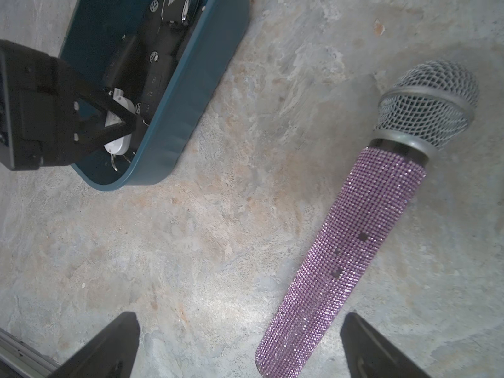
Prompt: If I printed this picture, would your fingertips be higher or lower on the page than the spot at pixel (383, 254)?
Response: Lower.

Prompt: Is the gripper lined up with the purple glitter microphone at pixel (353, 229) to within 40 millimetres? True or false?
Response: False.

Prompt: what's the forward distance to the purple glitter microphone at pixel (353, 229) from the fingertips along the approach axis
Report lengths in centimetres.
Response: 5.7 centimetres.

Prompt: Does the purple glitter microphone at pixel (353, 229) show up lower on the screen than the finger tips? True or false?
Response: False.

